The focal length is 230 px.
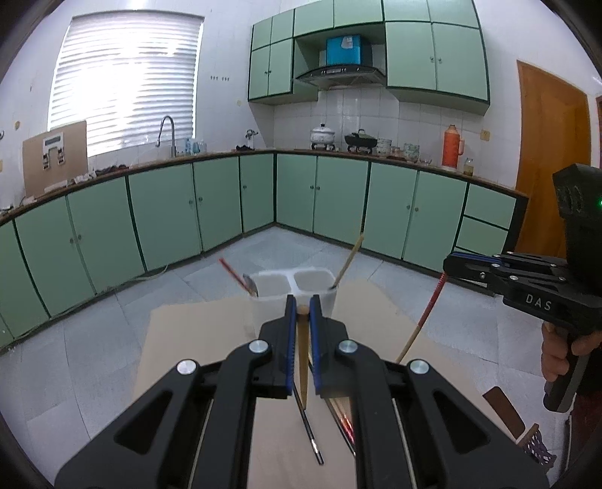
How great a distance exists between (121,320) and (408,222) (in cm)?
198.5

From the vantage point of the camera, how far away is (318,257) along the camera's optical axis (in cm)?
180.0

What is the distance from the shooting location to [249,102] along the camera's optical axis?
220.3 cm

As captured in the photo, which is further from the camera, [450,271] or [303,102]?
[303,102]

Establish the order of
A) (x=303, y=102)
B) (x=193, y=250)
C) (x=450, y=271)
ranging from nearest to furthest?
(x=450, y=271) → (x=193, y=250) → (x=303, y=102)

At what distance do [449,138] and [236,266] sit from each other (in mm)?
1793

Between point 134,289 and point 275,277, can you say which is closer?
point 275,277

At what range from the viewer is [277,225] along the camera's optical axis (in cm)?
241.5

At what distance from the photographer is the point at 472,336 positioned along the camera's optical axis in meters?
0.988

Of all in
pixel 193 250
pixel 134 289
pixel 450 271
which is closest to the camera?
pixel 450 271

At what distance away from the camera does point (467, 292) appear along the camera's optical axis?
1.365 m

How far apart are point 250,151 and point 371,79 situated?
49.28 inches

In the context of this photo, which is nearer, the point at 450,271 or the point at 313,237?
the point at 450,271

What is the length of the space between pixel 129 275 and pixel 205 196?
2.651 feet

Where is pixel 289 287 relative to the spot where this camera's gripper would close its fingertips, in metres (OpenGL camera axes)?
(-0.020, -0.030, -0.240)

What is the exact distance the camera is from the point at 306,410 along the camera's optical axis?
0.278 metres

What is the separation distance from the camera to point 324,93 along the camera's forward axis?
6.874 feet

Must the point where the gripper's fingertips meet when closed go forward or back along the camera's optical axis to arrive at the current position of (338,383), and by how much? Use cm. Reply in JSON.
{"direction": "back", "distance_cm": 6.5}

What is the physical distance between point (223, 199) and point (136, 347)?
127.0 cm

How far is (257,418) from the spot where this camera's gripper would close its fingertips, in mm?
257

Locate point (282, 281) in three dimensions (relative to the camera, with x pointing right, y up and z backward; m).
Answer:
(-0.035, -0.058, -0.394)

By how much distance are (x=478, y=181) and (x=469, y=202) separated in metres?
0.158

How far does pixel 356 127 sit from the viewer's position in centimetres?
204.0

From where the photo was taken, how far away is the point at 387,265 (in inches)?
67.30

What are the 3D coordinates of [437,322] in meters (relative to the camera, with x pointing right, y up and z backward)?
(0.778, -0.437, -1.124)

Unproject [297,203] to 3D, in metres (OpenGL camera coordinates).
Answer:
(-0.049, 0.403, -2.120)

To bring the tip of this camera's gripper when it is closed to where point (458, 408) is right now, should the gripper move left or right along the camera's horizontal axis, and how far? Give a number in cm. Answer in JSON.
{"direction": "right", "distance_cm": 4.6}
